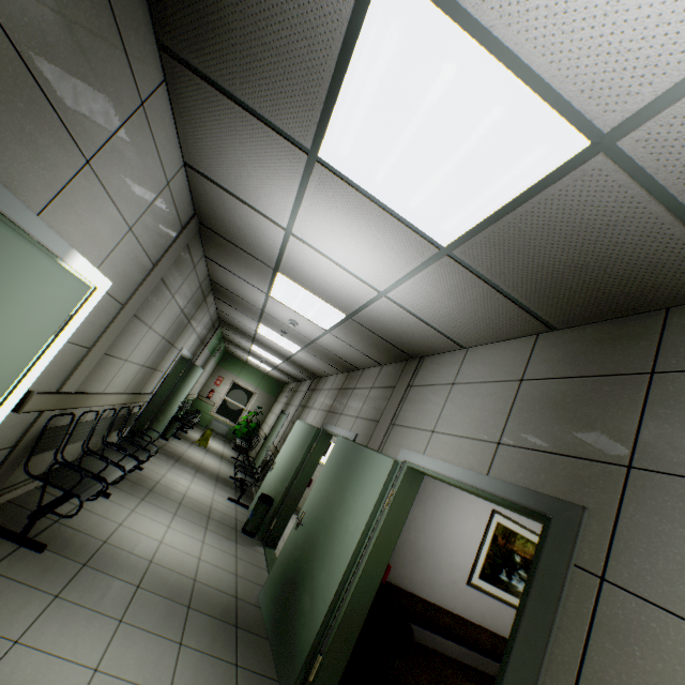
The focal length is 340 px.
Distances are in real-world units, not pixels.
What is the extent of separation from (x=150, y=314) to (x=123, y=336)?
459mm

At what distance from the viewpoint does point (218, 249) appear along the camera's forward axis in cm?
421

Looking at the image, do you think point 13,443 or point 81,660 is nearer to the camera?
point 81,660

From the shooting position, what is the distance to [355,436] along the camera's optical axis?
4582 mm

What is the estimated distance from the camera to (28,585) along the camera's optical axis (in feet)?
8.23

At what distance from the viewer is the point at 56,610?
7.98 ft

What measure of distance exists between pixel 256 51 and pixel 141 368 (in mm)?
4588

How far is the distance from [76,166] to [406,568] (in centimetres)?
448

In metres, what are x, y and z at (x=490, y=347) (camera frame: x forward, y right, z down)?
(3.00, 1.30, 0.04)

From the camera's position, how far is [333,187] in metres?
2.19

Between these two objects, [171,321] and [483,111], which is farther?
[171,321]

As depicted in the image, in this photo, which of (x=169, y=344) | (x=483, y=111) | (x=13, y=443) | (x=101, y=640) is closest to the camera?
(x=483, y=111)

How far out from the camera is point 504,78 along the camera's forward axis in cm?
123

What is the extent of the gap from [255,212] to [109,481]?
330 centimetres

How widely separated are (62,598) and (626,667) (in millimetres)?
3463

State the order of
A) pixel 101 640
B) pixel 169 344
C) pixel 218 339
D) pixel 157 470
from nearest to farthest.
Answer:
pixel 101 640 < pixel 169 344 < pixel 157 470 < pixel 218 339

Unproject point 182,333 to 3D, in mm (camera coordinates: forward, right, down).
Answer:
(6059, -2830, -161)

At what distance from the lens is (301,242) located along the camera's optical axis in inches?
119

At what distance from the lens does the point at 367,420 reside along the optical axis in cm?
459

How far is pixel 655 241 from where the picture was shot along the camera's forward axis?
1.49 m

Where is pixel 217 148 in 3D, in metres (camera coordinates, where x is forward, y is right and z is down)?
(2.41, -0.88, -1.36)

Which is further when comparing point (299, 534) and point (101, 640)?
point (299, 534)

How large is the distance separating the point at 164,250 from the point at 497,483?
354 centimetres
